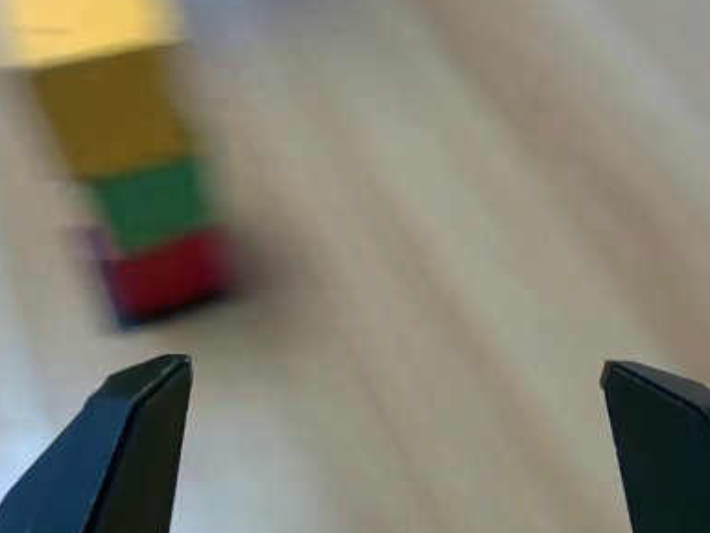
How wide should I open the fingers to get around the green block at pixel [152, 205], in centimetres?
3.1 centimetres

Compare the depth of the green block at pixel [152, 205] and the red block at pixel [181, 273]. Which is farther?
The red block

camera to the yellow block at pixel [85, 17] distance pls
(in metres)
0.178 metres

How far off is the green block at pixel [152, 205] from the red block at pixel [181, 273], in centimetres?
3.9 centimetres

